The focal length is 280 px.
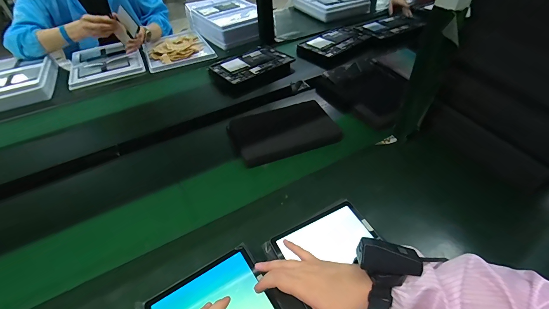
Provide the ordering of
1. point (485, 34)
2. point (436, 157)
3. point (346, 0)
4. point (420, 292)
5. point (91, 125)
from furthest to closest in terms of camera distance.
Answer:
point (346, 0) > point (91, 125) > point (436, 157) > point (485, 34) > point (420, 292)

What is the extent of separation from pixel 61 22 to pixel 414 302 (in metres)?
1.43

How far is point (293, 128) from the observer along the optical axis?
2.351 ft

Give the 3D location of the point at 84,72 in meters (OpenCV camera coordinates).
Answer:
(-0.671, -0.291, 1.004)

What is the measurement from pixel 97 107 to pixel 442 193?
1.02 meters

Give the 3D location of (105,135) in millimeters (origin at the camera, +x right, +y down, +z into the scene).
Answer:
(-554, -62, 931)

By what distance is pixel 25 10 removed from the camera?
1015 mm

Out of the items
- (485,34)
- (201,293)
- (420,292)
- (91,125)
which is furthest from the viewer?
(91,125)

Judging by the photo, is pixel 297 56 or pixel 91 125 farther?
pixel 297 56

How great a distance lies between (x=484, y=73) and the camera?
1.808 feet

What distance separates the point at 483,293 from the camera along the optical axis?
1.084ft

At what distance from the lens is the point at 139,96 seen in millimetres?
945

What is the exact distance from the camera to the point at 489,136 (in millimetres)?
600

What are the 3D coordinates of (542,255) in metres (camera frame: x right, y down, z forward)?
(0.526, 0.198, 0.558)

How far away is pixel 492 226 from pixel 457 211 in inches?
2.75

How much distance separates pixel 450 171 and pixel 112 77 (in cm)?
105.9

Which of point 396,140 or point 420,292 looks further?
point 396,140

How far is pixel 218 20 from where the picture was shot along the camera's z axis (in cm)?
111.8

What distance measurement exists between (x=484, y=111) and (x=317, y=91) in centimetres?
44.7

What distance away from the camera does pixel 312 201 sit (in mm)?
582

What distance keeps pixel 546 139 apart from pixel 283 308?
56.2 cm

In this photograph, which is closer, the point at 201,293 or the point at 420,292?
the point at 420,292

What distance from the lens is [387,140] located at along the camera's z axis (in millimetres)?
691
